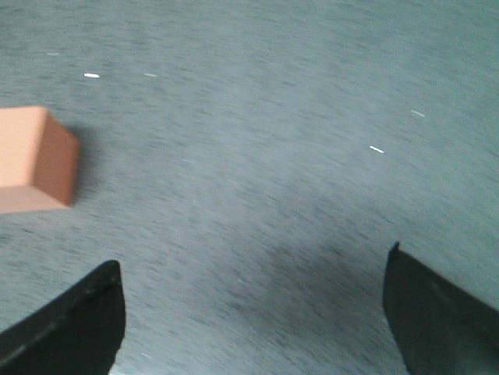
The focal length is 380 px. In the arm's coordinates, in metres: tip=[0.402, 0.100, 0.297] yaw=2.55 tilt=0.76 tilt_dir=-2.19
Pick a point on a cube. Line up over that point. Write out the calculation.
Cube: pixel (39, 150)
Spot straight below the gripper: (251, 319)
Gap right in the image ≈ -0.145 m
Gap up in the image ≈ 0.108 m
Image right, in the arm's axes = (cos(yaw), sin(yaw)) = (cos(2.55), sin(2.55)) = (-0.830, 0.558)
Image up, in the arm's axes = (-sin(yaw), cos(yaw)) = (-0.558, -0.830)
Move = gap right * image right + gap up * image up = -0.145 * (-0.830, 0.558) + 0.108 * (-0.558, -0.830) = (0.060, -0.171) m
Target = tip + move = (0.402, 0.100) + (0.060, -0.171) = (0.462, -0.071) m
Distance to move = sqrt(0.060^2 + (-0.171)^2) = 0.181 m
Lined up to begin with (within 0.02 m)? 0.181 >= 0.02, so no
